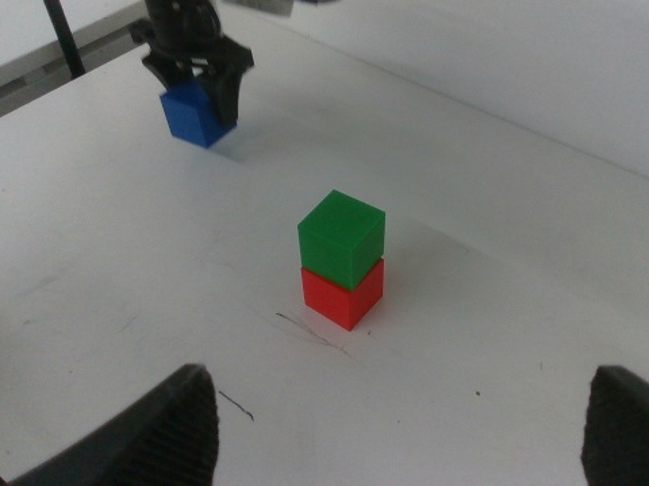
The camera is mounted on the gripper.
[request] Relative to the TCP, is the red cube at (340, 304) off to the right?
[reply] no
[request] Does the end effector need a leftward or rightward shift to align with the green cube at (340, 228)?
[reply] left
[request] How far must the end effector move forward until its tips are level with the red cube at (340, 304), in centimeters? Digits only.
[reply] 36.3
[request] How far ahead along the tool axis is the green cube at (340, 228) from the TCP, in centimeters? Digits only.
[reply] 34.1
